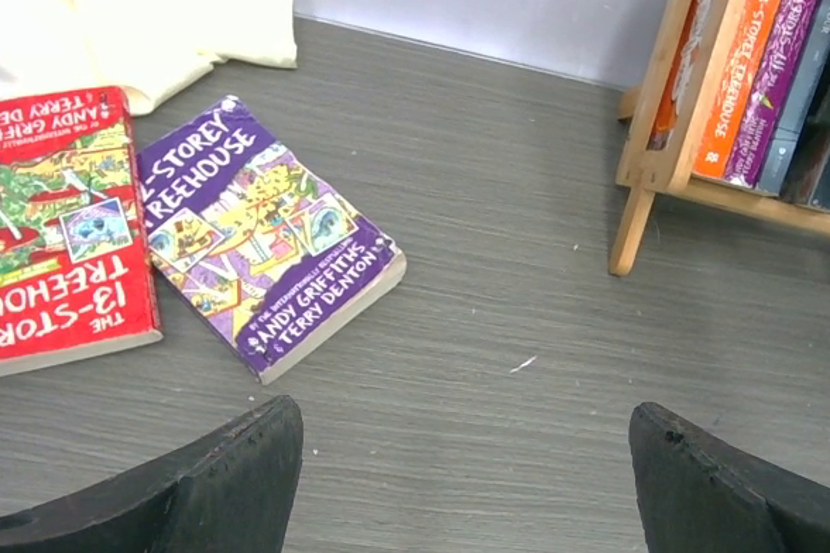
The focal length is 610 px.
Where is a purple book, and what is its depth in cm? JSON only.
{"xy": [264, 247], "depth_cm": 42.6}
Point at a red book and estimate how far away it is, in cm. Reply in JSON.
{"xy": [24, 233], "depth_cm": 38.9}
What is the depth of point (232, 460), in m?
0.106
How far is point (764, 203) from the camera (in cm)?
44.6
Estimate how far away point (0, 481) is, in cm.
34.9
